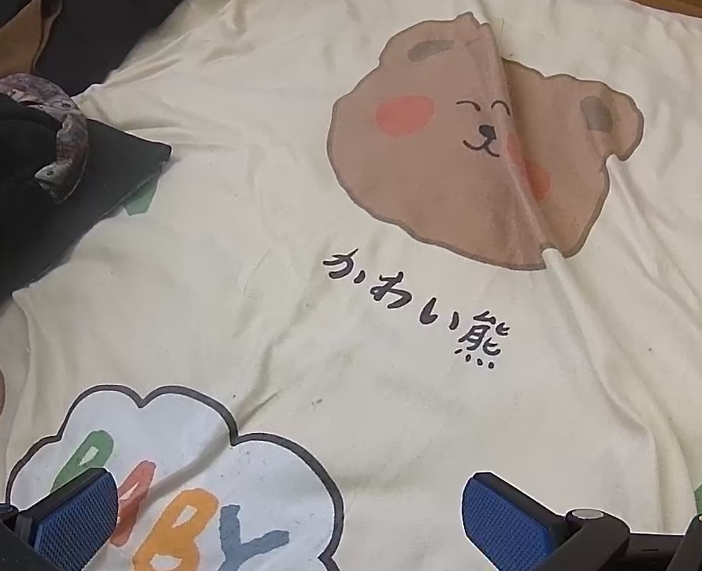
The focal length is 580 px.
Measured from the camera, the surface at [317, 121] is 14.8 inches away.
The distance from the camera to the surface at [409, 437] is 9.1 inches.
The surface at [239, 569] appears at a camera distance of 8.3 inches.
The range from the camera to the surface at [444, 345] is 10.0 inches.
